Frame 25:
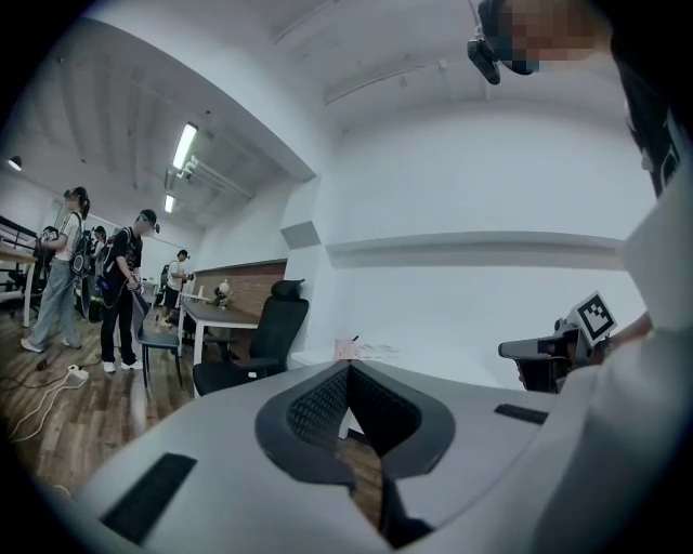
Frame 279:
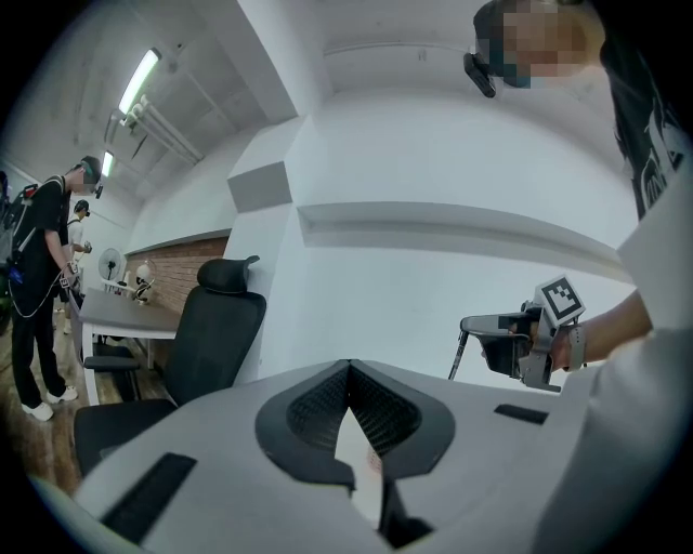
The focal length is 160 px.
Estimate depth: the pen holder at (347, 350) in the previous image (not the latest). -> 65.5 centimeters
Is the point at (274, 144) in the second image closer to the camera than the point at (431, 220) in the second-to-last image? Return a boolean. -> true
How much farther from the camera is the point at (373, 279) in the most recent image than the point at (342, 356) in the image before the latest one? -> 11.1 centimeters
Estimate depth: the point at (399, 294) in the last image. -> 71.1 centimeters
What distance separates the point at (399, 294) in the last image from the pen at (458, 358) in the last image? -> 49.9 centimeters
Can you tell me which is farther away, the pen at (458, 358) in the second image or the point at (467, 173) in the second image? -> the point at (467, 173) in the second image
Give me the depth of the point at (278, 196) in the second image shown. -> 74.4 centimeters
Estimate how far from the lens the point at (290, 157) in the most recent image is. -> 67.2 centimeters
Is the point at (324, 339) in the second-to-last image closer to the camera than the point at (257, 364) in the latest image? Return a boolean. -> false
